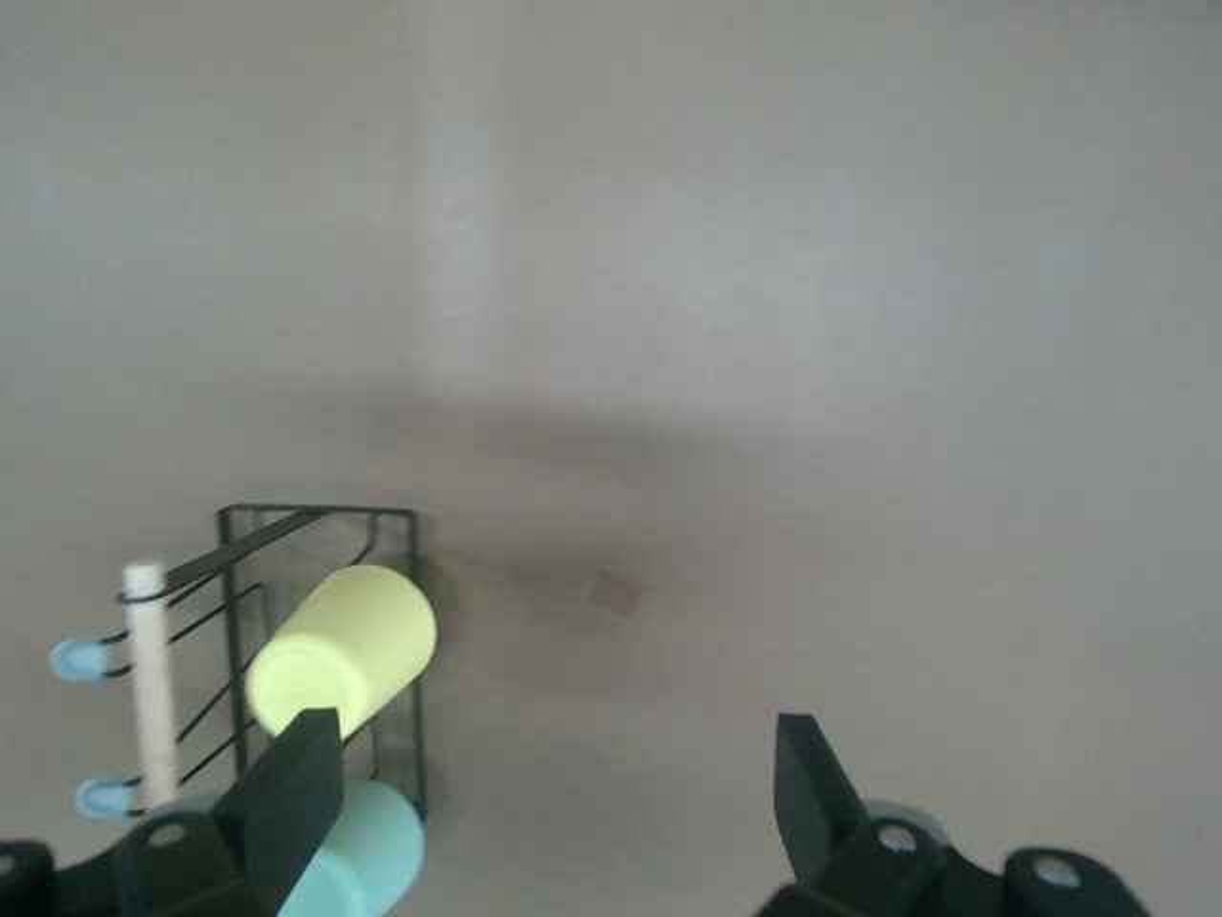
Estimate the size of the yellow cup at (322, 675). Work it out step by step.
Actual span ≈ 10.6 cm
Edge pixels: (268, 730), (414, 584)
Apparent span = √((414 - 268)² + (730 - 584)²) = 206 px
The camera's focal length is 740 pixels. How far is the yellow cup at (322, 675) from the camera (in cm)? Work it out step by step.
Depth = focal length × actual span / apparent span = 740 × 10.6 / 206 = 38.1 cm
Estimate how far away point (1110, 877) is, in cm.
9.6
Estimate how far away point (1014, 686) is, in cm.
47.3
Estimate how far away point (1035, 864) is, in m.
0.10
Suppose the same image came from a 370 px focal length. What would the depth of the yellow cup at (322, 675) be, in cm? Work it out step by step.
Depth = focal length × actual span / apparent span = 370 × 10.6 / 206 = 19.0 cm
